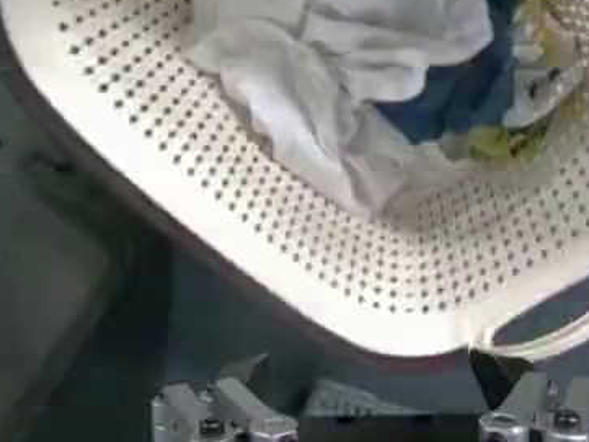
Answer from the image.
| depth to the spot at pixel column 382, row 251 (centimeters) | 48.1 |
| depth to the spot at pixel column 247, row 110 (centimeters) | 47.2 |
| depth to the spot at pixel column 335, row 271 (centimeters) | 44.6 |
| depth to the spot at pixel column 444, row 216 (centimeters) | 49.5 |
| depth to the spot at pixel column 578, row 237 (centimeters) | 37.6 |
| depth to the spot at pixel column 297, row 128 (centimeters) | 46.1 |
